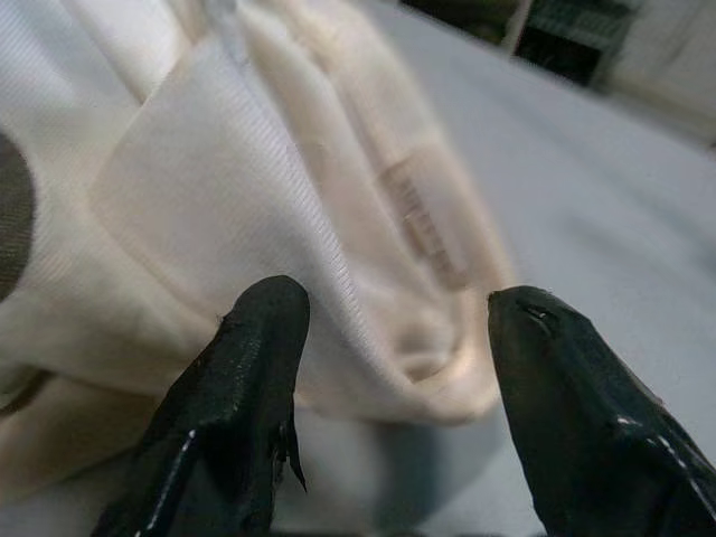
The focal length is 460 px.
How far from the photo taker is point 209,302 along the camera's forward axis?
0.109 m

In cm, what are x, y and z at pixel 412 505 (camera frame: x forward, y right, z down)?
(11.8, 1.4, 6.2)

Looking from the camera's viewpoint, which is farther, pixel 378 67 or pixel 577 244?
pixel 577 244

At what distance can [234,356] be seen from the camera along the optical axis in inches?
2.70

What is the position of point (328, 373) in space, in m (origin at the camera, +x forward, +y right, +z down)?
(0.118, -0.008, 0.027)

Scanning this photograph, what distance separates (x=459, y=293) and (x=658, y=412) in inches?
3.01

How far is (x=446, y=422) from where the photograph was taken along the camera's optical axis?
0.390 ft

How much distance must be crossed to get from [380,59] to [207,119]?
0.207 feet

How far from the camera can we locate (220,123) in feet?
0.311

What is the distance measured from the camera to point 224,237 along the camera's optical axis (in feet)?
0.338

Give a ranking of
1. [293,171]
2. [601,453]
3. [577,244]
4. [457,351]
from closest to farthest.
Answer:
[601,453] → [293,171] → [457,351] → [577,244]

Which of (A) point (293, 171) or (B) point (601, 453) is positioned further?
(A) point (293, 171)

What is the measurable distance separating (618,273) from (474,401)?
4.43 inches

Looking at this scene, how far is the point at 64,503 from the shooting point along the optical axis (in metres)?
0.098

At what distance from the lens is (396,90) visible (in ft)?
0.447

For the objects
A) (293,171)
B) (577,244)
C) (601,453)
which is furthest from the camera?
(577,244)

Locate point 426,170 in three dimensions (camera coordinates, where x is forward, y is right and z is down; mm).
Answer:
(136, 20, -29)

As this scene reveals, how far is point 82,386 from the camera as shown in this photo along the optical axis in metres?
0.101

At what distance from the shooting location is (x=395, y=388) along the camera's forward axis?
11.4 cm

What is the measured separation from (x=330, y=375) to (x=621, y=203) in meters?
0.190

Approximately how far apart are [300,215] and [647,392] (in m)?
0.069

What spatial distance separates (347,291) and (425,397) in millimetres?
38

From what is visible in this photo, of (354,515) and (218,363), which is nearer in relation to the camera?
(218,363)
